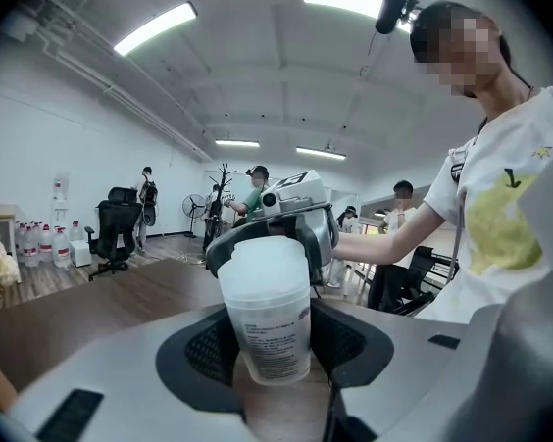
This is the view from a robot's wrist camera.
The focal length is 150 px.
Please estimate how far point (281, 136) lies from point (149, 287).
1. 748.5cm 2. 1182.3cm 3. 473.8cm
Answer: 3. 473.8cm
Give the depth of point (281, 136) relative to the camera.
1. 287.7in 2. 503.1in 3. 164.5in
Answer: 3. 164.5in
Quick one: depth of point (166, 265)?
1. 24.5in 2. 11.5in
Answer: 1. 24.5in
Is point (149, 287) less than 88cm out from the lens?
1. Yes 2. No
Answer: 1. Yes
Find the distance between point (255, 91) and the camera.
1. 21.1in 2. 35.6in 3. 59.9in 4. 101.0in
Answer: 4. 101.0in
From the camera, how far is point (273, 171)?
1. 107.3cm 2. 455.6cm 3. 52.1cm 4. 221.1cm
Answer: 2. 455.6cm
